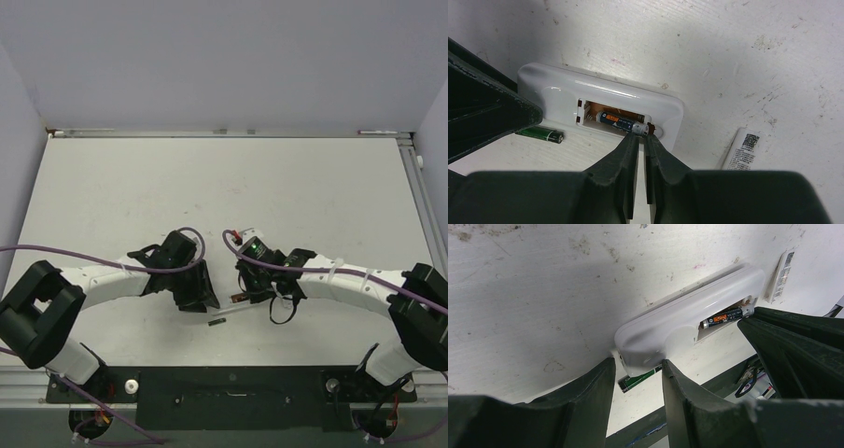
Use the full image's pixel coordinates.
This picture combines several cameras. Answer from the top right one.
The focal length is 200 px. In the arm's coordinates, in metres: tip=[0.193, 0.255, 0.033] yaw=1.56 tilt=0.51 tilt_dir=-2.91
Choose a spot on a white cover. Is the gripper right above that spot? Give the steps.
White cover: at (746, 149)
Going straight down, the gripper lands at: (640, 135)
Error right in the picture ≈ 0.085 m
Error up in the picture ≈ -0.019 m
Picture right, in the arm's axes = (cos(yaw), sin(yaw)) = (cos(1.56), sin(1.56)) = (0.011, 1.000)
Picture up, in the arm's axes = (-sin(yaw), cos(yaw)) = (-1.000, 0.011)
Move = error right × picture right + error up × picture up = 0.085 × (0.011, 1.000) + (-0.019) × (-1.000, 0.011) = (0.020, 0.085) m
Target = tip + move = (0.193, 0.255) + (0.020, 0.085) = (0.213, 0.340) m
Distance to move = √(0.020² + 0.085²) = 0.087 m
Lined up (within 0.02 m)? 0.087 ≥ 0.02, so no
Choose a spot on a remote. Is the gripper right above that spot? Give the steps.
Remote: at (588, 91)
Going straight down, the gripper lands at: (640, 135)
Error right in the picture ≈ -0.039 m
Error up in the picture ≈ 0.031 m
Picture right, in the arm's axes = (cos(yaw), sin(yaw)) = (cos(1.56), sin(1.56)) = (0.011, 1.000)
Picture up, in the arm's axes = (-sin(yaw), cos(yaw)) = (-1.000, 0.011)
Move = error right × picture right + error up × picture up = -0.039 × (0.011, 1.000) + 0.031 × (-1.000, 0.011) = (-0.031, -0.039) m
Target = tip + move = (0.193, 0.255) + (-0.031, -0.039) = (0.162, 0.216) m
Distance to move = √((-0.031)² + (-0.039)²) = 0.050 m
Lined up (within 0.02 m)? 0.050 ≥ 0.02, so no
